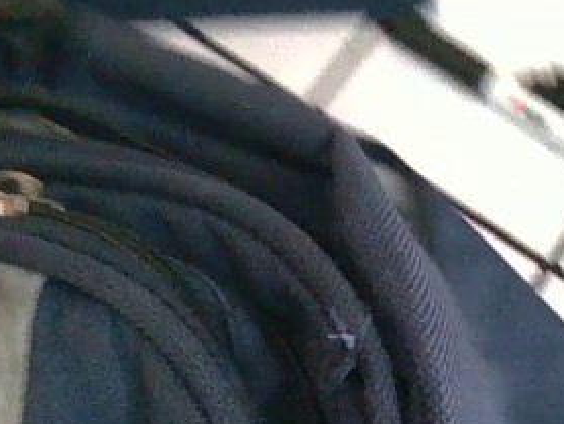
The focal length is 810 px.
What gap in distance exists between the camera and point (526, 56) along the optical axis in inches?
11.49

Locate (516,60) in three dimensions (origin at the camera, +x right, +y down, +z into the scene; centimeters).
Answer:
(8.4, -5.4, 29.2)

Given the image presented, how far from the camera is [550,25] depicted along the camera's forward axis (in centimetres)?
29.5

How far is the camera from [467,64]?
28.8 centimetres

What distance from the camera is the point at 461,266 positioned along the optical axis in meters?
0.222

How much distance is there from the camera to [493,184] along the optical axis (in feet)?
0.904

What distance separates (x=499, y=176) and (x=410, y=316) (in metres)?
0.179

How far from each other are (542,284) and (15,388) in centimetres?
17.7

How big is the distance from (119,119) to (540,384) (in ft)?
0.415

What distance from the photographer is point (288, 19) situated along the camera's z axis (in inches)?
11.97

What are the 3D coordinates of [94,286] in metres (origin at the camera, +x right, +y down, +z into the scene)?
(-0.032, 0.013, 0.144)

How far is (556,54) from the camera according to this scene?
291 millimetres

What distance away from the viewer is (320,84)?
0.294 metres

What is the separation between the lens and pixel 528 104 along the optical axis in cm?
28.4

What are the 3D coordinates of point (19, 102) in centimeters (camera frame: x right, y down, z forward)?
(-6.3, -2.5, 20.9)
